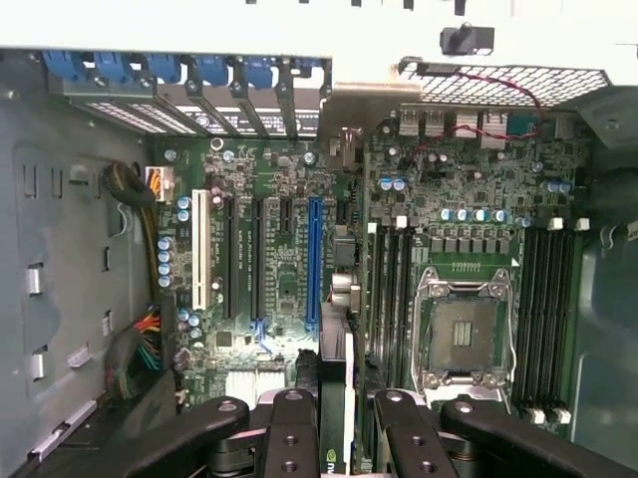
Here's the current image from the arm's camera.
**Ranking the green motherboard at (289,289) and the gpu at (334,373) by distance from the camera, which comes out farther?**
the green motherboard

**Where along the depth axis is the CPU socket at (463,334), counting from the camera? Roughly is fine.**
about 301 millimeters

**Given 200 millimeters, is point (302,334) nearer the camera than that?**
no

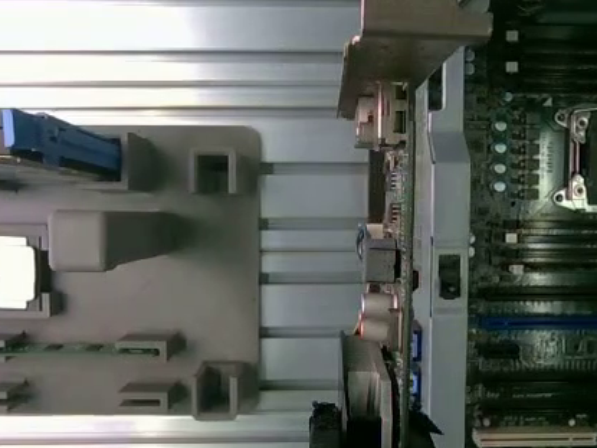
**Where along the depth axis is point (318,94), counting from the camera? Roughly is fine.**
about 413 millimeters

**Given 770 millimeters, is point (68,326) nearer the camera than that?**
yes

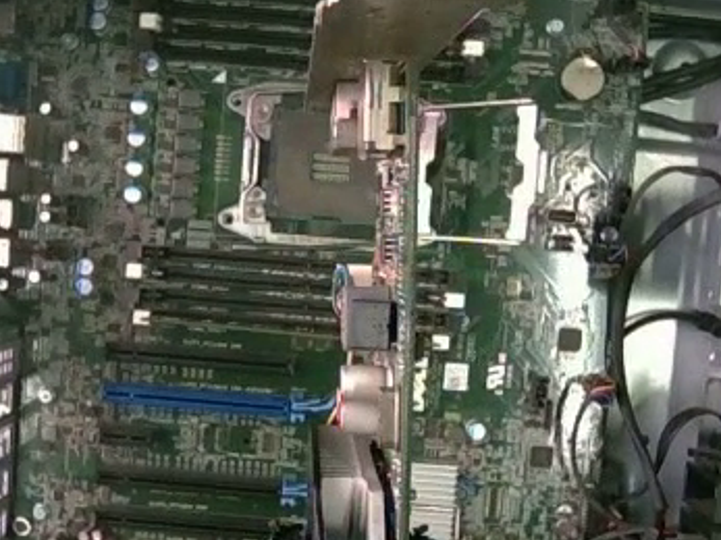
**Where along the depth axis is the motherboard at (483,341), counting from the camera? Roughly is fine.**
about 395 millimeters

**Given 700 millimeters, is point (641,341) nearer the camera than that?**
yes

